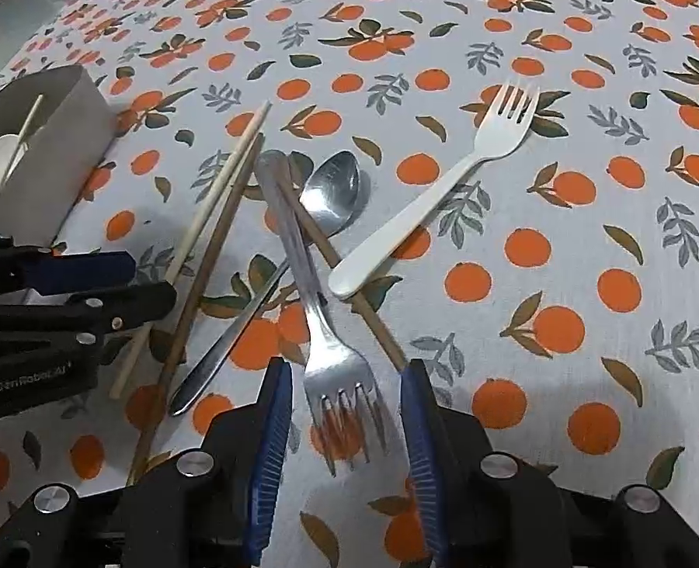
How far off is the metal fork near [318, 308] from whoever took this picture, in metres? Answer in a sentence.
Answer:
In this image, the depth of the metal fork near [318, 308] is roughly 0.205m.
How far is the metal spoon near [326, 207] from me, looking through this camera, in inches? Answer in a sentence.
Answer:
In camera coordinates, the metal spoon near [326, 207] has a depth of 8.4in.
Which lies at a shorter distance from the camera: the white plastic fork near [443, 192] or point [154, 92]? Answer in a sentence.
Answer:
Weighing the white plastic fork near [443, 192] against point [154, 92] for camera distance, the nearer is the white plastic fork near [443, 192].
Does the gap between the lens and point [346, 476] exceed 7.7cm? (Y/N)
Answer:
Y.
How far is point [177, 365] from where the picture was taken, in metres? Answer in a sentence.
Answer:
The camera is separated from point [177, 365] by 0.203m.
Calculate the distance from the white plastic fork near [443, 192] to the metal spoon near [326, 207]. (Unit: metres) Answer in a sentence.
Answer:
The direct distance between the white plastic fork near [443, 192] and the metal spoon near [326, 207] works out to 0.056m.
